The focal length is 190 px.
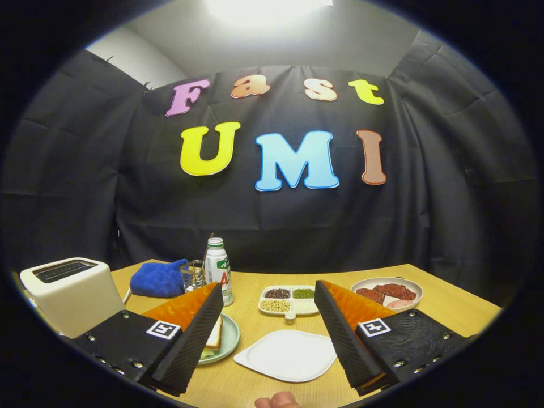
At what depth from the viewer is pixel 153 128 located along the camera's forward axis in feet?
2.890

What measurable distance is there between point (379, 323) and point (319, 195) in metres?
0.732

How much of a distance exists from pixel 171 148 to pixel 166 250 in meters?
0.610

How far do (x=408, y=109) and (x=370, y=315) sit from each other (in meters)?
1.246

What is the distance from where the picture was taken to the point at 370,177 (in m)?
0.759

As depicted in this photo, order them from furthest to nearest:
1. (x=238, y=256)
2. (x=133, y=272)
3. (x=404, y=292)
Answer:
1. (x=238, y=256)
2. (x=133, y=272)
3. (x=404, y=292)

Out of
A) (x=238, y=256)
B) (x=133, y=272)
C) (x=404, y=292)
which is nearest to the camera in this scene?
(x=404, y=292)

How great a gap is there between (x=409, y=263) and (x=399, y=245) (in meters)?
0.149

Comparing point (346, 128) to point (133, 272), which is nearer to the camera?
point (133, 272)

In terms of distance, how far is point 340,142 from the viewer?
785mm

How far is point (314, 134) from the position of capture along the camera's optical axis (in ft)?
2.616

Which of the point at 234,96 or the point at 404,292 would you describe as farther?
the point at 234,96

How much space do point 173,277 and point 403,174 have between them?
3.486 ft

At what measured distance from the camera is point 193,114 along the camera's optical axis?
878 millimetres

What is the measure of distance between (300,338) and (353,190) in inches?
27.28

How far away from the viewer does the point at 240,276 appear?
61.4 centimetres

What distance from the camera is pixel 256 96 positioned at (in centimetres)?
85.8

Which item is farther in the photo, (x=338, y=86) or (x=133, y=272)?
(x=338, y=86)

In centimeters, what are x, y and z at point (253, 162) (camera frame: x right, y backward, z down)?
(-8.4, -80.9, -21.1)

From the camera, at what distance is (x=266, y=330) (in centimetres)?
29.8

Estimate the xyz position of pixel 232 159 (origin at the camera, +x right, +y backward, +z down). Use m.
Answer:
(-0.183, -0.820, -0.236)

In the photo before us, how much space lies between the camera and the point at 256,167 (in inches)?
31.70

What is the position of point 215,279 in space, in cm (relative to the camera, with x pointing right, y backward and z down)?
(-13.4, -39.3, 20.5)
